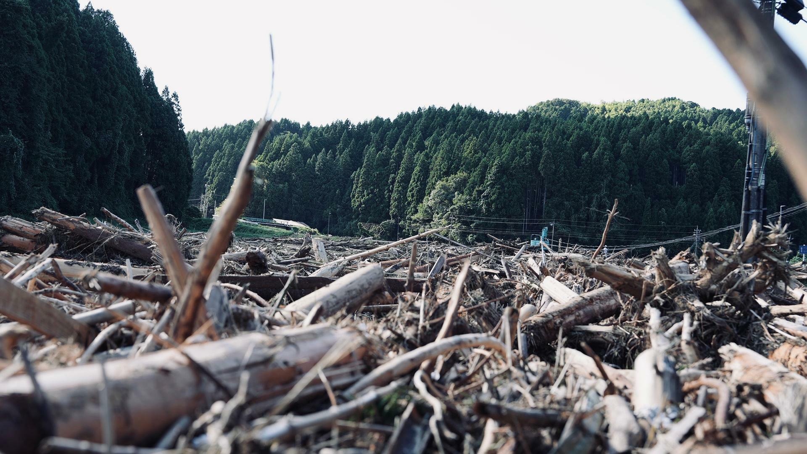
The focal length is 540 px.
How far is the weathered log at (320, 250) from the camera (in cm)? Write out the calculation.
Edge pixels: (315, 237), (323, 263)
Real span ≈ 43.9 cm
Span in pixels = √((323 − 315)² + (263 − 237)²) = 27 px
Distance = focal length × real span ÷ span in pixels = 540 × 43.9 ÷ 27 = 878.0 cm
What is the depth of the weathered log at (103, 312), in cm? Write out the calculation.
Edge pixels: (77, 321), (135, 305)
Real span ≈ 30.3 cm
Span in pixels = √((135 − 77)² + (321 − 305)²) = 60 px
Distance = focal length × real span ÷ span in pixels = 540 × 30.3 ÷ 60 = 272.7 cm
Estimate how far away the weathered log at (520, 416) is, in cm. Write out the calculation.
Edge pixels: (474, 410), (566, 421)
Real span ≈ 31.6 cm
Span in pixels = √((566 − 474)² + (421 − 410)²) = 93 px
Distance = focal length × real span ÷ span in pixels = 540 × 31.6 ÷ 93 = 183.5 cm
